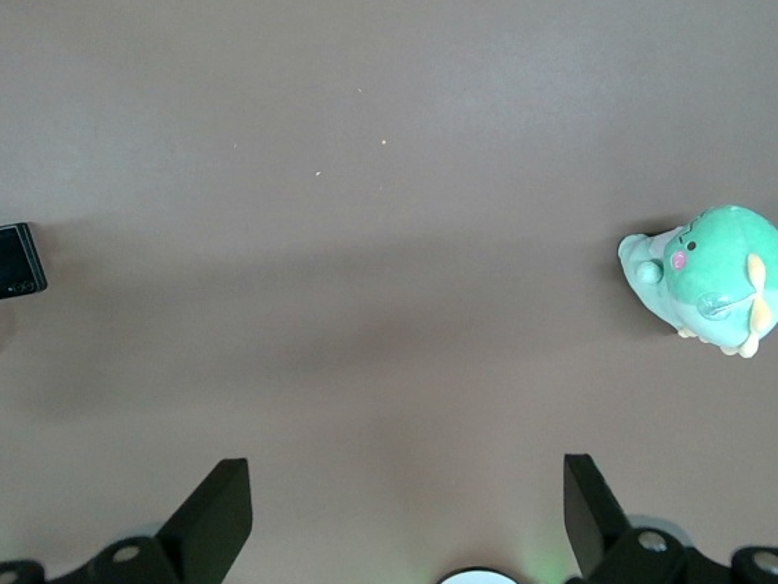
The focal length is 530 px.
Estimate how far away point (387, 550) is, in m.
0.71
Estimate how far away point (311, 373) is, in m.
0.66
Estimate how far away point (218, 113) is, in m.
0.60
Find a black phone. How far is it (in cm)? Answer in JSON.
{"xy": [21, 276], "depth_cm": 63.0}
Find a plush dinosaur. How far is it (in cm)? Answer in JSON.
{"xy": [716, 276], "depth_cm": 44.3}
